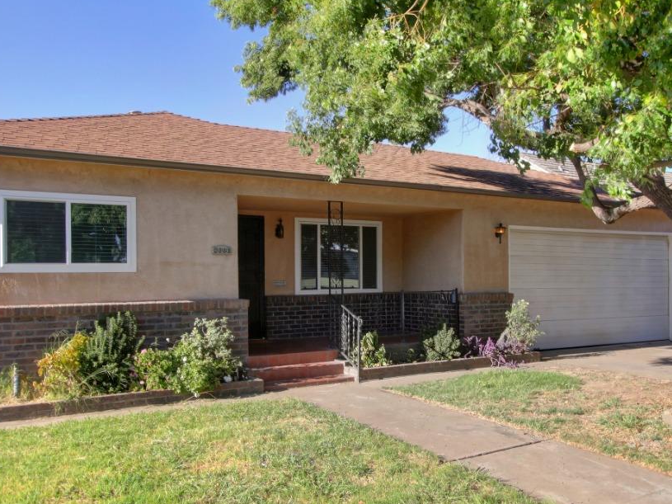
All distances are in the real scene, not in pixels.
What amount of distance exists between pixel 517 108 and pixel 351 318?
517 centimetres

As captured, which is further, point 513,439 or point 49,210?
point 49,210

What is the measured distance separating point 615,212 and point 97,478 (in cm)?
745

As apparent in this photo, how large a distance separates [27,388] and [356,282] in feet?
22.4

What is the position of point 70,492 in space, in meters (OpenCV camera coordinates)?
(-2.06, 1.88, 4.72)

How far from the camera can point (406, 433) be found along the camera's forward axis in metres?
6.60

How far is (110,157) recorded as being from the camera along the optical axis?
866cm

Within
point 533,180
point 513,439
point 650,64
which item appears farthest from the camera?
point 533,180

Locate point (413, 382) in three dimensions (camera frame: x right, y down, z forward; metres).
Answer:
(1.26, 2.12, 9.73)

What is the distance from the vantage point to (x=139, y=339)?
876cm

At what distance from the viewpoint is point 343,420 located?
714 cm

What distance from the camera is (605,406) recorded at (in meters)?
7.76

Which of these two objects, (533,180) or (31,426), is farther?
(533,180)

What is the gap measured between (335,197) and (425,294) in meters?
3.26

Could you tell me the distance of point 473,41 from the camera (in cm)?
703

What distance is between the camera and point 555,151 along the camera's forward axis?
23.8ft

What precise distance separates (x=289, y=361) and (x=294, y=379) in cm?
51

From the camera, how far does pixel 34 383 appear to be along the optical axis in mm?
8191

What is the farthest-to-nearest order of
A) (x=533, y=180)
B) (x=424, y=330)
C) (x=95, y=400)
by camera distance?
(x=533, y=180) > (x=424, y=330) > (x=95, y=400)

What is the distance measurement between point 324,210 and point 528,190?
4.50m

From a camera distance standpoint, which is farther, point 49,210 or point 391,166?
point 391,166

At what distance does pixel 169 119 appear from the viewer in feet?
40.6

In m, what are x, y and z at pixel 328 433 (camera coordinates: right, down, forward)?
(-0.07, 1.97, 6.48)
